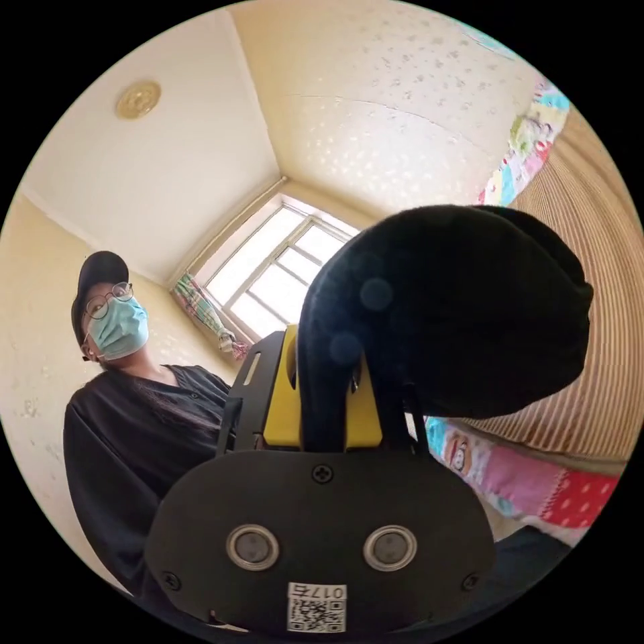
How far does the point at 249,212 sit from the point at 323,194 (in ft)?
3.970

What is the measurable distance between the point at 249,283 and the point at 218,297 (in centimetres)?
57.1

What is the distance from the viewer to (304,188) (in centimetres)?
256.9

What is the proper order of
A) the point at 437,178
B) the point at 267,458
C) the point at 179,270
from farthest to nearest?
1. the point at 179,270
2. the point at 437,178
3. the point at 267,458

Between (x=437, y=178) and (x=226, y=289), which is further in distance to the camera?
(x=226, y=289)

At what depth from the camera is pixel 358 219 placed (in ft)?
7.757

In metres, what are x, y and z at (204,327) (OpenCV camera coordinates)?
(-1.529, -0.024, 2.141)

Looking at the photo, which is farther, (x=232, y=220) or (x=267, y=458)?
(x=232, y=220)

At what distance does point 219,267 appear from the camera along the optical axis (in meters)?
2.726

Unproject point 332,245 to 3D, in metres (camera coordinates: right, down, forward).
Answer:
(0.133, -1.225, 2.603)

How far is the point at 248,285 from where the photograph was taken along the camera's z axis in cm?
257.7

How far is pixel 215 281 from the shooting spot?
270.7 cm

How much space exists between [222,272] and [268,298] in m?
1.041

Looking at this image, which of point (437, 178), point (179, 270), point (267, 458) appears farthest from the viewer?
point (179, 270)

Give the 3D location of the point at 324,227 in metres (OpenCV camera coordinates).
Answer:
(0.016, -1.572, 2.671)

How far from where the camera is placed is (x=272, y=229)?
9.198 feet

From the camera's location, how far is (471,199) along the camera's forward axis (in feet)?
3.794

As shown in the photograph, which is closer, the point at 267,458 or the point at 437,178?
the point at 267,458

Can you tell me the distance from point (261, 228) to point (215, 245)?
32.99 inches

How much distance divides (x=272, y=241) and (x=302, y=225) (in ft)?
1.805

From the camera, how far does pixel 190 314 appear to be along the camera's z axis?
2182 mm

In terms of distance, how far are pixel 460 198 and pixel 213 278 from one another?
3452mm

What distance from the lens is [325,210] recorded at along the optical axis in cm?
244.7
